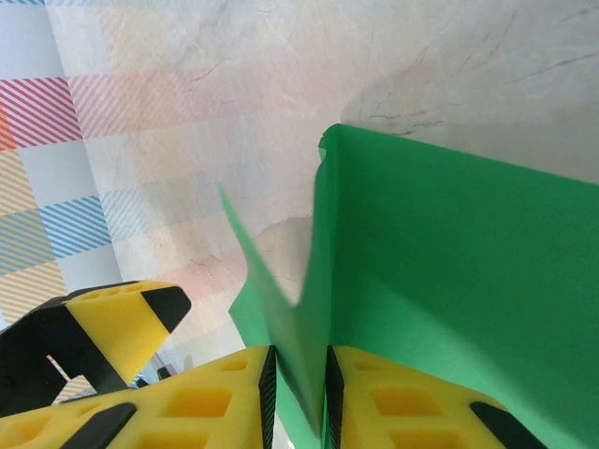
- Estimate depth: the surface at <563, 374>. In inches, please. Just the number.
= 2.9
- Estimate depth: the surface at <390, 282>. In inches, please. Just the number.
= 4.2
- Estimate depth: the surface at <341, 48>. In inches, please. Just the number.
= 3.8
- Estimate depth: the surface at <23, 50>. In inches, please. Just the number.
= 18.8
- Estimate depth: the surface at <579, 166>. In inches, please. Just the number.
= 2.5
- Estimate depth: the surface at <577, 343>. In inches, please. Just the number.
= 2.8
